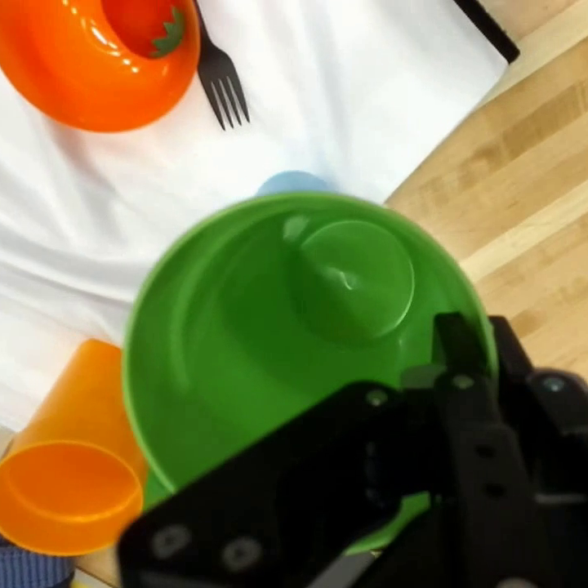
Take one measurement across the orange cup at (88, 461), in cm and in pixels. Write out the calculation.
Actual span ≈ 8.5 cm
Edge pixels: (31, 421), (142, 499)
Apparent span = √((142 − 31)² + (499 − 421)²) = 136 px
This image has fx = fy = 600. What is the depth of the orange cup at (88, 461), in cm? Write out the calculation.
Depth = focal length × actual span / apparent span = 600 × 8.5 / 136 = 37.5 cm
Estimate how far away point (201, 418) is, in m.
0.192
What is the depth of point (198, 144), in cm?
42.9
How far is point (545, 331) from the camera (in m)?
0.560
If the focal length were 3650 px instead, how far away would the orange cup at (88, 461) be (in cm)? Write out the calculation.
Depth = focal length × actual span / apparent span = 3650 × 8.5 / 136 = 228.1 cm
